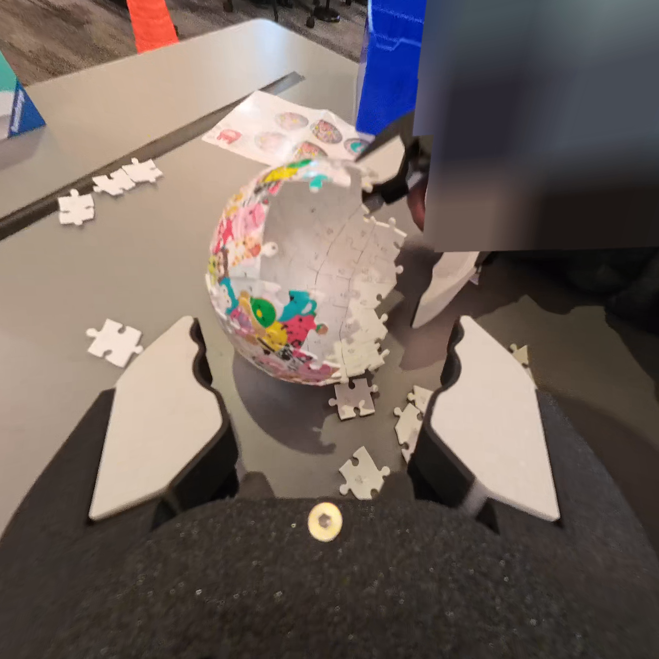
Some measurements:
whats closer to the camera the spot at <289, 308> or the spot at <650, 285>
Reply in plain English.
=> The spot at <289, 308>, it seems.
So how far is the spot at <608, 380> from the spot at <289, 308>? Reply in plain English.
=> ~32 centimetres
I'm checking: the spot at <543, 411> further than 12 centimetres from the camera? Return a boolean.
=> False
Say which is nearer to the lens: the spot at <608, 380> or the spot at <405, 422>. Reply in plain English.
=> Pretty sure it's the spot at <405, 422>.
